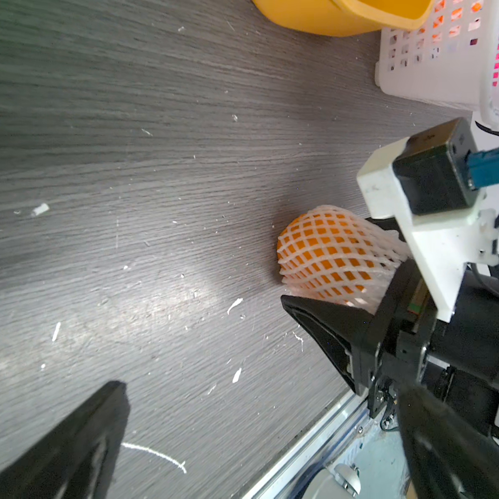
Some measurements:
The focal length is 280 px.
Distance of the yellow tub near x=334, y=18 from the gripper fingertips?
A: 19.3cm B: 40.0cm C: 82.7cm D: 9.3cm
A

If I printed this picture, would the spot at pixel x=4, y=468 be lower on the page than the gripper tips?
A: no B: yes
B

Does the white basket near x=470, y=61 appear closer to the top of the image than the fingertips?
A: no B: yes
B

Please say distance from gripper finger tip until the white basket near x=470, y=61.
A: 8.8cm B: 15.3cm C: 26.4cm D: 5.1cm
C

